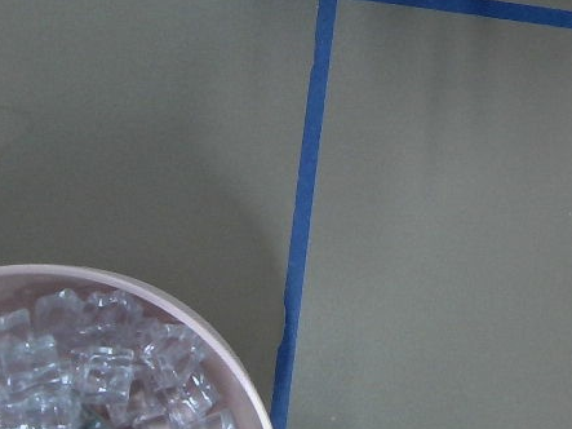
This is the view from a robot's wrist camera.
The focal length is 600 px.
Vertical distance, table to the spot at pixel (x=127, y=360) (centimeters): 3.6
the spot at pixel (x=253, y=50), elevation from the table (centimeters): 0.0
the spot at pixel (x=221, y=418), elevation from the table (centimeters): 3.1
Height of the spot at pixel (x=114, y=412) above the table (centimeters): 3.7
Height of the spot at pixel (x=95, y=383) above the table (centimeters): 3.8
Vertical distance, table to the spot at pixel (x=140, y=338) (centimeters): 3.7
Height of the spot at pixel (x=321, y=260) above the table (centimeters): 0.0
